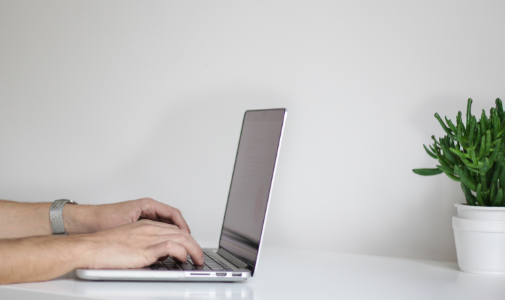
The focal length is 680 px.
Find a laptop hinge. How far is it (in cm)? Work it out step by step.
Location: (231, 258)
Endpoints: (218, 249), (246, 267)
Size in pixels = sqrt((246 - 218)^2 + (267 - 249)^2) = 33 px
True size ≈ 4.3 cm
Distance = focal length * true size / size in pixels = 680 * 4.3 / 33 = 88.6 cm
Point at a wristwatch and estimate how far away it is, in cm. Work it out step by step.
Location: (58, 216)
Endpoints: (55, 234), (60, 199)
Size in pixels = sqrt((60 - 55)^2 + (234 - 199)^2) = 35 px
True size ≈ 5.4 cm
Distance = focal length * true size / size in pixels = 680 * 5.4 / 35 = 104.9 cm
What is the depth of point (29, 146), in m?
1.349
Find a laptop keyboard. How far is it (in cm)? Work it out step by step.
Location: (190, 266)
Endpoints: (149, 266), (232, 269)
Size in pixels = sqrt((232 - 149)^2 + (269 - 266)^2) = 83 px
True size ≈ 10.3 cm
Distance = focal length * true size / size in pixels = 680 * 10.3 / 83 = 84.4 cm
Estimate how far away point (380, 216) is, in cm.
108.1
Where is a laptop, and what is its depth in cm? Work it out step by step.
Location: (235, 215)
Endpoints: (174, 280), (285, 110)
Size in pixels = sqrt((285 - 174)^2 + (280 - 110)^2) = 203 px
True size ≈ 26.6 cm
Distance = focal length * true size / size in pixels = 680 * 26.6 / 203 = 89.1 cm
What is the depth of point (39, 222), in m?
1.024
